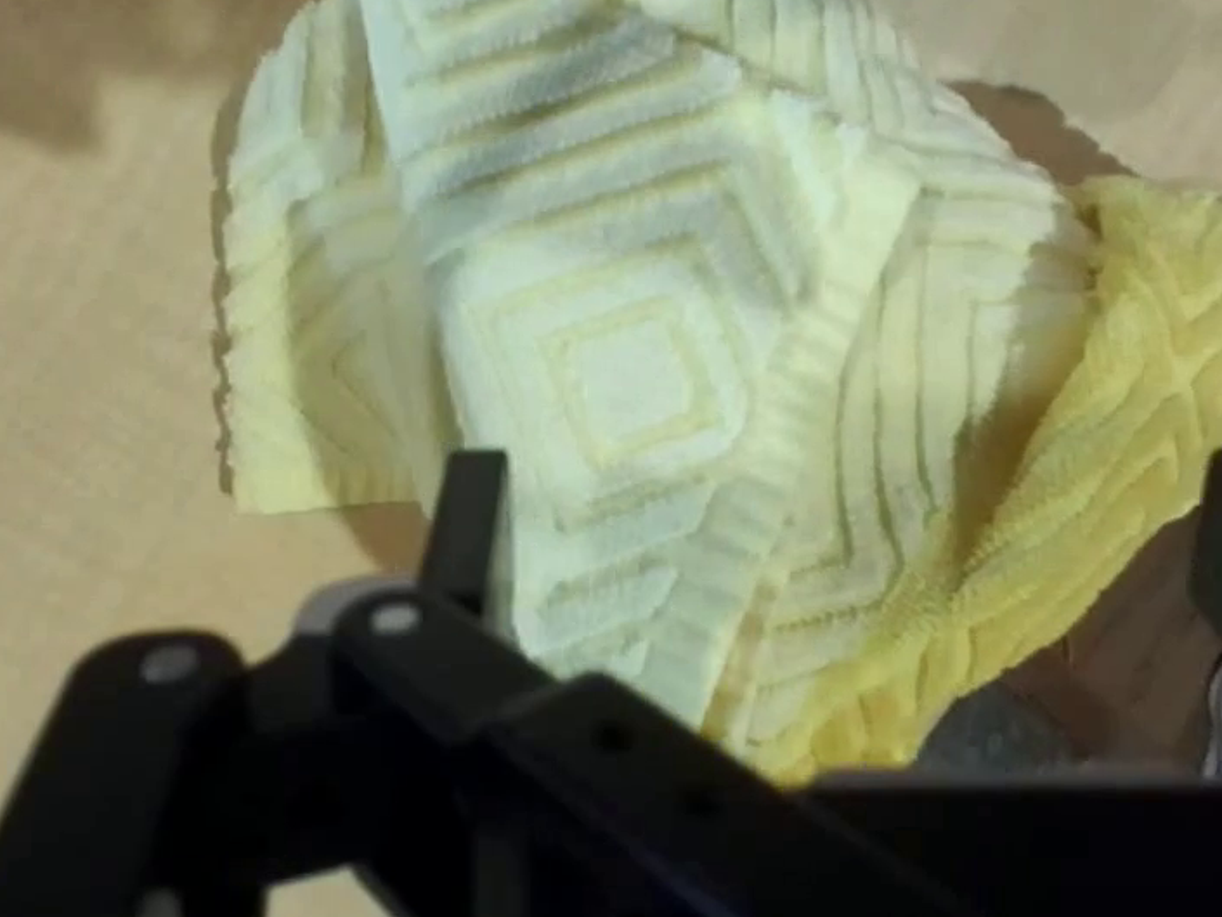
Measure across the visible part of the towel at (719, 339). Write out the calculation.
Physical size ≈ 19.5 cm
Opposite edges: (307, 7), (1072, 623)
Size in pixels = √((1072 − 307)² + (623 − 7)²) = 982 px
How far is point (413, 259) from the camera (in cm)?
22.8
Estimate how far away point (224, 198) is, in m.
0.28
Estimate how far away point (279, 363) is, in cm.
27.8
